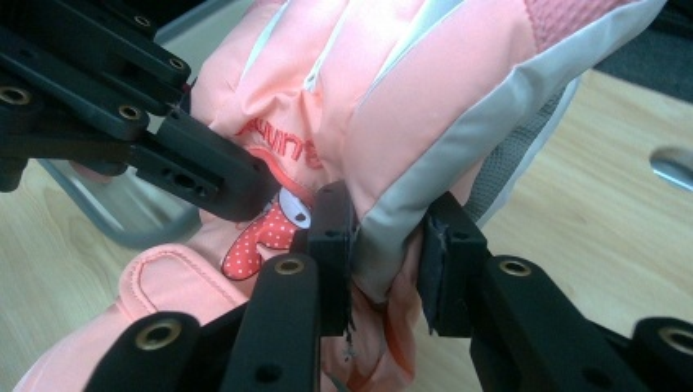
Estimate depth: the spot at pixel x=541, y=89.

about 0.068m

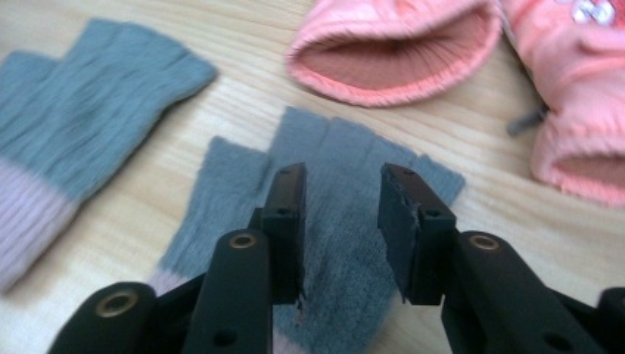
Estimate depth: the spot at pixel x=435, y=27.

about 0.138m

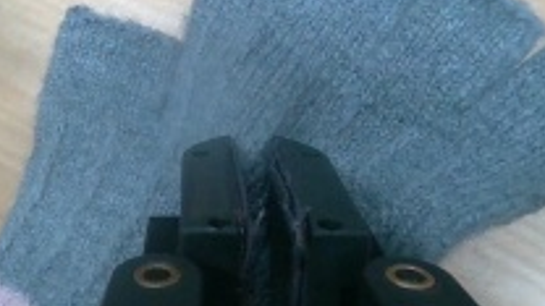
Estimate depth: the spot at pixel x=504, y=273.

about 0.148m

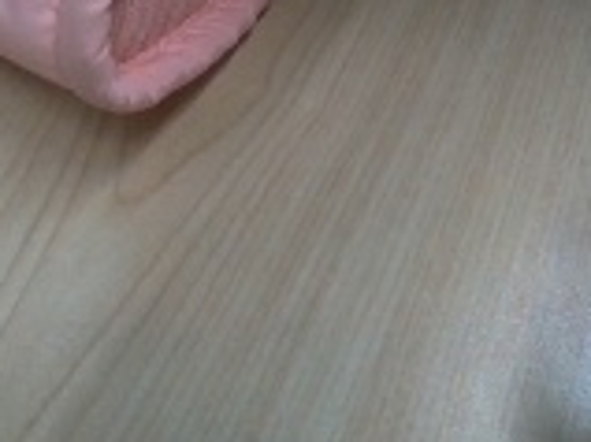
Estimate depth: the spot at pixel x=336, y=157.

about 0.138m

